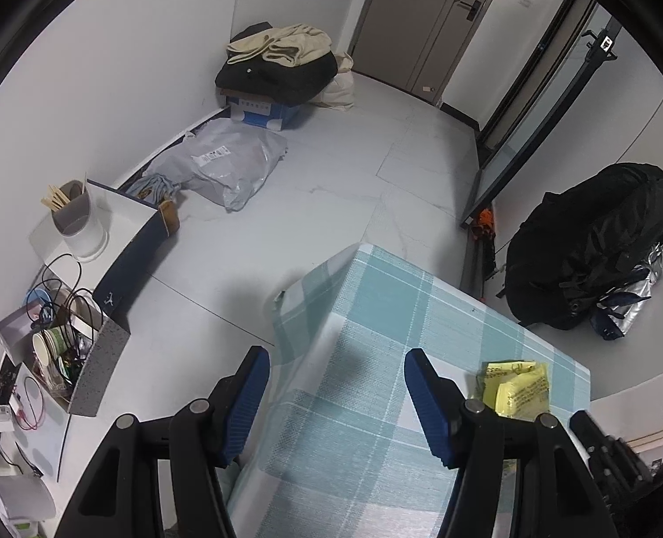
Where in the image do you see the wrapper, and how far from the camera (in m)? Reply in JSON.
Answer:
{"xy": [518, 387], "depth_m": 0.184}

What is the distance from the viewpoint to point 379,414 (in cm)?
18.9

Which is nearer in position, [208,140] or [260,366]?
[260,366]

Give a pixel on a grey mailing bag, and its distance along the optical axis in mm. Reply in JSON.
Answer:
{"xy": [221, 163], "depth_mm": 695}

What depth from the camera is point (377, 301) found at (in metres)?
0.24

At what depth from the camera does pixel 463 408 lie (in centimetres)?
7.0

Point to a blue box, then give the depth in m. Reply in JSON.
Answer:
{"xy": [265, 114], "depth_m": 1.000}

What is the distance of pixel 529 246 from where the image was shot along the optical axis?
1.587ft

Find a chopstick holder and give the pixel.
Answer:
(74, 220)

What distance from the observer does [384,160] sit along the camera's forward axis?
1129mm

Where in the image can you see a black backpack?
[599, 246]

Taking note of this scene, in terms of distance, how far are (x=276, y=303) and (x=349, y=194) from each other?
23.71 inches

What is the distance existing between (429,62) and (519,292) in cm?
206.9

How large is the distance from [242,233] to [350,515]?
72.7 centimetres

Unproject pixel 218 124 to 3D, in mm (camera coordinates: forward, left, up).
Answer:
(812, 403, 524)

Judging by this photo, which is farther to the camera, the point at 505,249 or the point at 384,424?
the point at 505,249

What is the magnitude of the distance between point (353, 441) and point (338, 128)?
130.0 cm

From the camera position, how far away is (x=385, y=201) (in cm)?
97.9

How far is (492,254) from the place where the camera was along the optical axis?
2.922 ft

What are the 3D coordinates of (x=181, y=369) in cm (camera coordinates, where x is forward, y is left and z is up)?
(52.1, 34.7, -22.6)

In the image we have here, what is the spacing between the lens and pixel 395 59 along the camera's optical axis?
5.479 ft

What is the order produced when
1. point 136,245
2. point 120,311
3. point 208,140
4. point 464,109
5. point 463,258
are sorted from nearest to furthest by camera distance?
point 136,245
point 120,311
point 208,140
point 463,258
point 464,109
